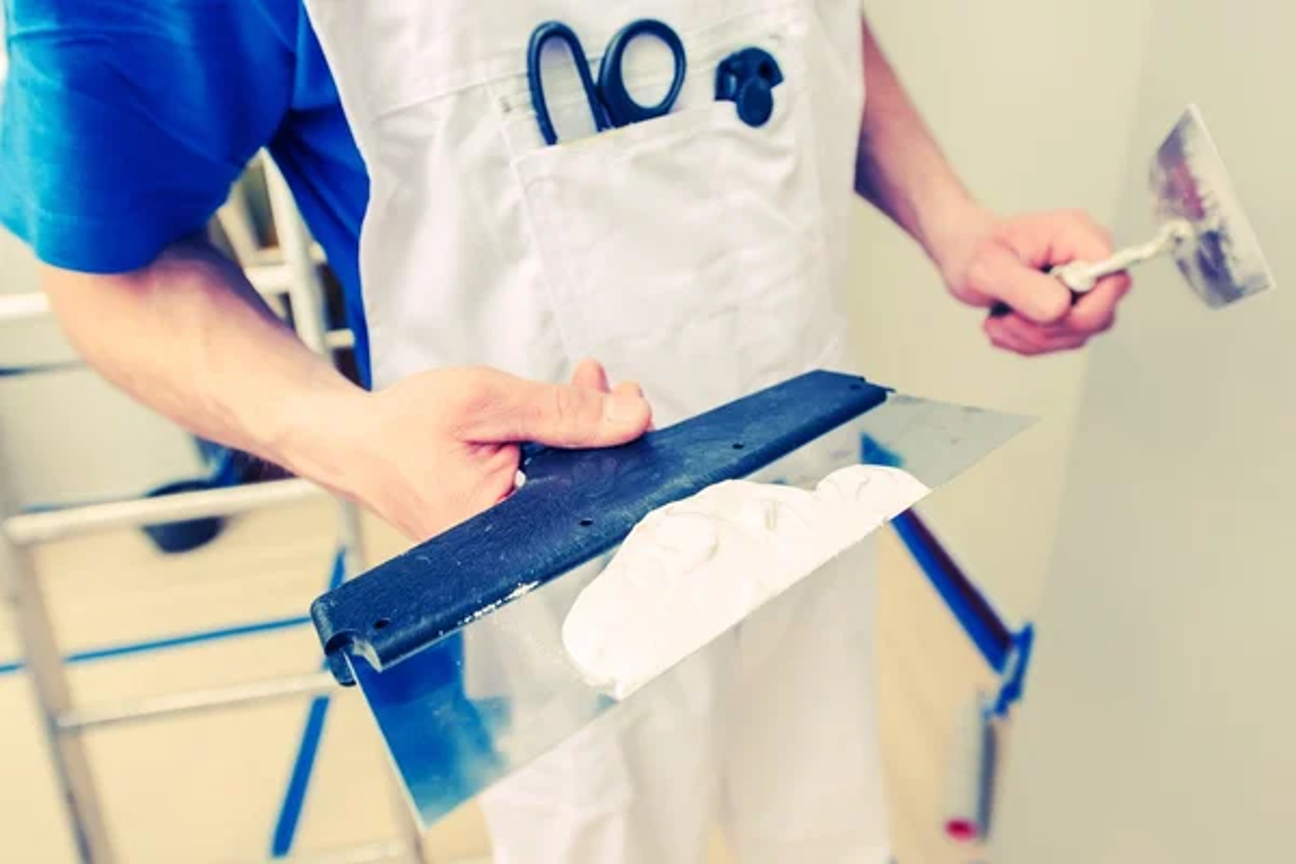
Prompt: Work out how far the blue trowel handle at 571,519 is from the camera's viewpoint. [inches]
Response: I'd estimate 27.5 in.

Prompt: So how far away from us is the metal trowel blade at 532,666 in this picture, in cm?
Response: The camera is 69.2 cm from the metal trowel blade at 532,666.

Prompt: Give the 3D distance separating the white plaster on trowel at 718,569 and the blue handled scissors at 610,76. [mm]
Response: Best guess: 278 mm.

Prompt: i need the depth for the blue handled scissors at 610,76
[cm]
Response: It's roughly 77.9 cm from the lens.

